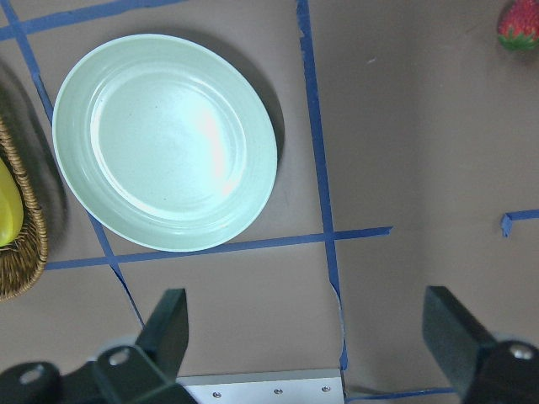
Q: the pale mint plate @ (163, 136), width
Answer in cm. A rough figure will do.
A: 20 centimeters
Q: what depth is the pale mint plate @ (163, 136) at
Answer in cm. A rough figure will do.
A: 35 centimeters
